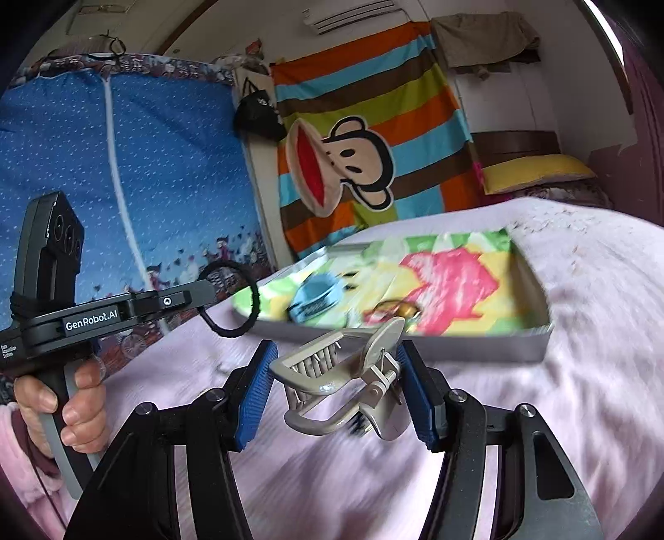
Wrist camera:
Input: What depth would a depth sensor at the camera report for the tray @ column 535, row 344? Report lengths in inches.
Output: 5.6
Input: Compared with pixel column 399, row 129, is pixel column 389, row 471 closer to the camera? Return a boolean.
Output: True
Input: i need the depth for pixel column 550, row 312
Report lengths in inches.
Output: 5.9
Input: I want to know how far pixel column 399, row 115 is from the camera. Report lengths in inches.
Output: 53.8
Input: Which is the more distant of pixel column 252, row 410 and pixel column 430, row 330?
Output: pixel column 430, row 330
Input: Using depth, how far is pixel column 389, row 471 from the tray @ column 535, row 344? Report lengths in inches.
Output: 5.4
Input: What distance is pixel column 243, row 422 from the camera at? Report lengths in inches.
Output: 2.4
